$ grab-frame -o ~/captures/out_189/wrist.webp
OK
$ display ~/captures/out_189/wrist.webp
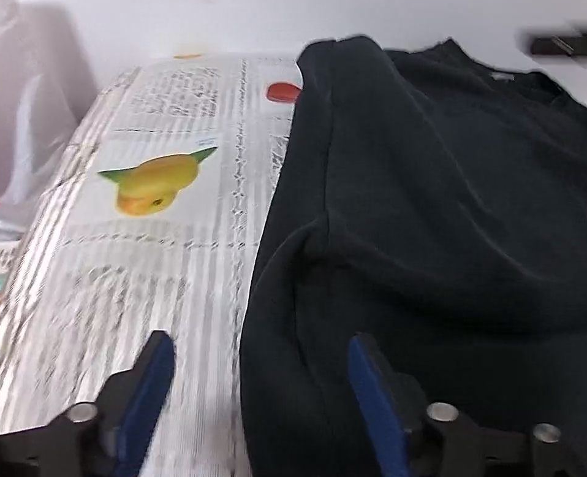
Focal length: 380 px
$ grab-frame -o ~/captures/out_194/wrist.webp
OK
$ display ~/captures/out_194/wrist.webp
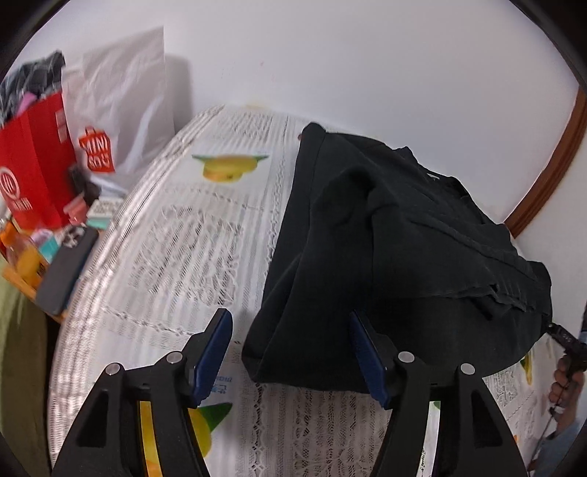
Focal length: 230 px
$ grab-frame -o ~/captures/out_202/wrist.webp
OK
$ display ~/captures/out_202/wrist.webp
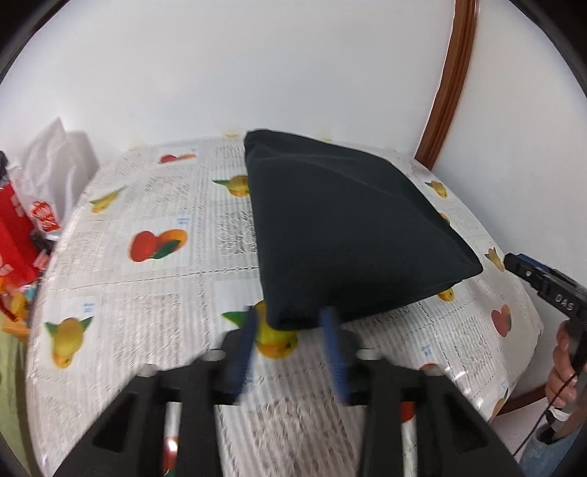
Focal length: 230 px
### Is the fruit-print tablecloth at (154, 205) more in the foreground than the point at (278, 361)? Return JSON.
{"answer": false}

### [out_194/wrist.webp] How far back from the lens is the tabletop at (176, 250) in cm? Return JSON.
{"answer_cm": 14.5}

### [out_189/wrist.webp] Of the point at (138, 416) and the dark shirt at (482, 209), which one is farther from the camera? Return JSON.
{"answer": "dark shirt at (482, 209)"}

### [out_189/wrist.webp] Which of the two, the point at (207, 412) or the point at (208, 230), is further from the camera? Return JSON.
{"answer": "point at (208, 230)"}

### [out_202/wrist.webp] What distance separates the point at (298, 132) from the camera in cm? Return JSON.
{"answer_cm": 46.9}

